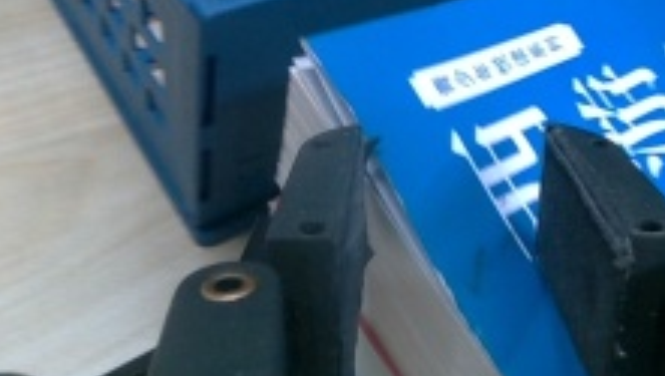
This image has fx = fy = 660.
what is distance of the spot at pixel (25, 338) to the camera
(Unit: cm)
Roughly 19.2 cm from the viewpoint.
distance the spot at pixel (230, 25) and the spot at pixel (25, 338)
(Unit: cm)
roughly 10.9 cm
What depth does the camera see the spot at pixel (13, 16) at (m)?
0.253 m.
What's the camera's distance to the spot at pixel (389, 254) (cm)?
About 11.9 cm from the camera.
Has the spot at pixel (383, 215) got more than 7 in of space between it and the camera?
no
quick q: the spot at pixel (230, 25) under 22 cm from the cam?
yes
